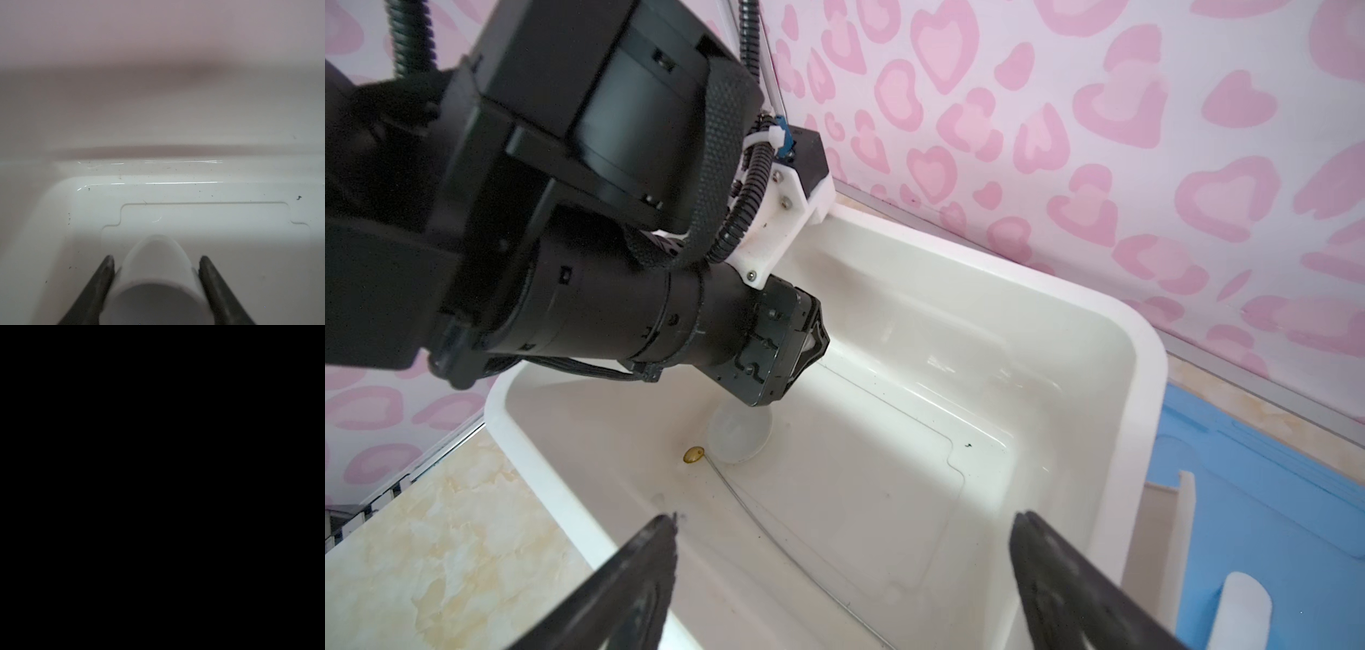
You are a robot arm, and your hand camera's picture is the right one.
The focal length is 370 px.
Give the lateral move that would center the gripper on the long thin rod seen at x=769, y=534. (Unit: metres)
The left-right offset of the long thin rod seen at x=769, y=534 with respect to the end effector is 0.060 m left.
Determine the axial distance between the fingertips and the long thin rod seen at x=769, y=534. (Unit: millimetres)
Counting only the direction the gripper points, the long thin rod seen at x=769, y=534 is ahead of the jaw tips by 144 mm.
